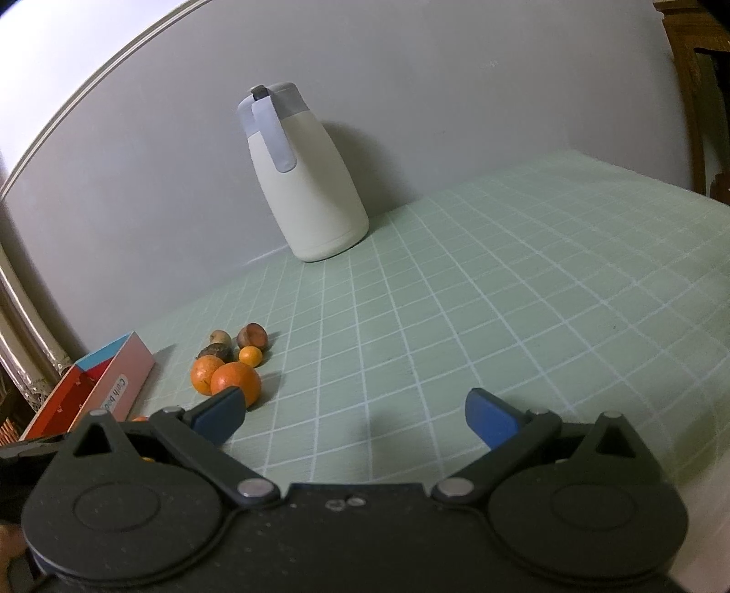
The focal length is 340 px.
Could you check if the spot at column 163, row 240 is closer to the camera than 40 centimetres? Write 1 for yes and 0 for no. 0
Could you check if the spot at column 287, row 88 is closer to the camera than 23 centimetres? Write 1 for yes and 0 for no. 0
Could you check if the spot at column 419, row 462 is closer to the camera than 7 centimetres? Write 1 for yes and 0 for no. 0
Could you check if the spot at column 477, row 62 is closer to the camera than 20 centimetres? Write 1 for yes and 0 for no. 0
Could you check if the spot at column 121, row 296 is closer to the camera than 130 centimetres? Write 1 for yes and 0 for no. 1
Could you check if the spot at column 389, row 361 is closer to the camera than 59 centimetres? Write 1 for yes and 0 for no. 1
